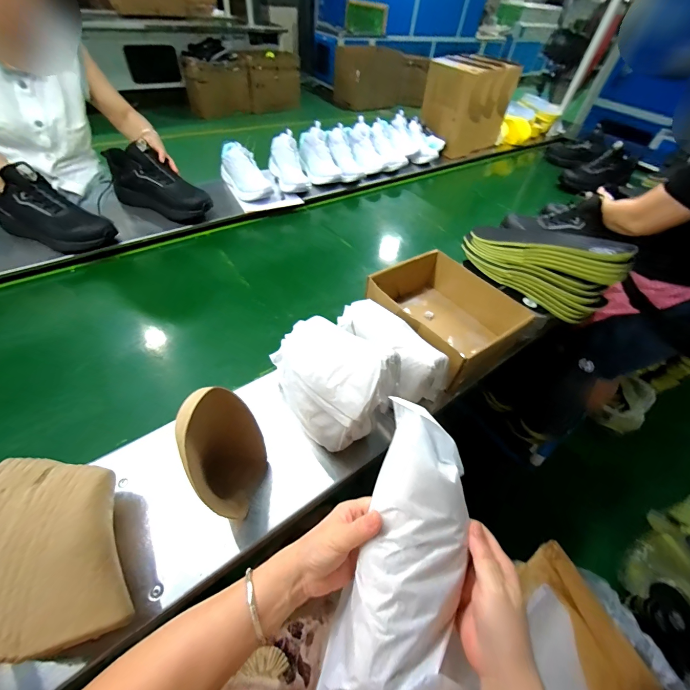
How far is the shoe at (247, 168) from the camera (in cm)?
102.9
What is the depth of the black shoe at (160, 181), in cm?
91.2
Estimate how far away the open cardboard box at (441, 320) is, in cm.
68.8
